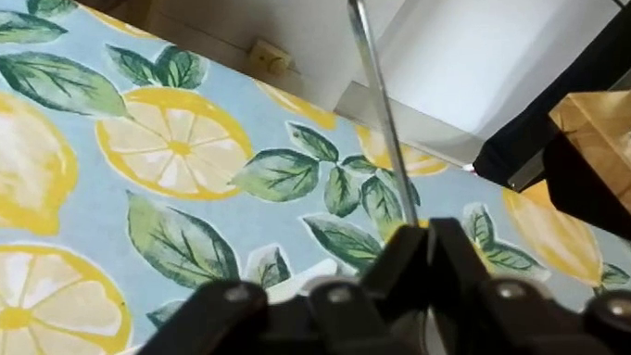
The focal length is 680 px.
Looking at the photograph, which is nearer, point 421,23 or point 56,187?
point 56,187

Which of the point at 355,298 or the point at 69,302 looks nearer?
the point at 355,298

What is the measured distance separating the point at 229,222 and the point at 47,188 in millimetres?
80

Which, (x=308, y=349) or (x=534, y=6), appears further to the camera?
(x=534, y=6)

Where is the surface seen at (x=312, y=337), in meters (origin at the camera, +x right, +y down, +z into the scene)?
(-0.001, 0.027, 0.113)

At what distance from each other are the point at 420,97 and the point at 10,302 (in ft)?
4.79

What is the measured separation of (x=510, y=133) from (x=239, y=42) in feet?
2.15

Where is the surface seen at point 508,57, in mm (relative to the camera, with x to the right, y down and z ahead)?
(428, -266, 1525)

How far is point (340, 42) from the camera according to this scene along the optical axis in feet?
4.89

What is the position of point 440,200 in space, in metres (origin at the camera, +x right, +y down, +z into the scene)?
(0.072, 0.013, 0.396)

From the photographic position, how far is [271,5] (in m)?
1.44

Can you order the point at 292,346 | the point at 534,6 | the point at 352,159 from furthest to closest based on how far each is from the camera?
1. the point at 534,6
2. the point at 352,159
3. the point at 292,346

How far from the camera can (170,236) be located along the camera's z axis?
0.29 meters

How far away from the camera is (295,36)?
4.879 ft

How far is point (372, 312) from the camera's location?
11.8cm

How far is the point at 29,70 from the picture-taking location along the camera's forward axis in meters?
0.32

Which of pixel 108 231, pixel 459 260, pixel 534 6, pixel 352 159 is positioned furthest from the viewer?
pixel 534 6

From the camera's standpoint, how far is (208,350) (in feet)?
0.35

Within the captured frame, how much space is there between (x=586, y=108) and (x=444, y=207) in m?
0.32

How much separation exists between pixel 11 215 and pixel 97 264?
0.04 metres

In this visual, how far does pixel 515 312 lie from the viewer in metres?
0.12

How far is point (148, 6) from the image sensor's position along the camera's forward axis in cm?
113.6
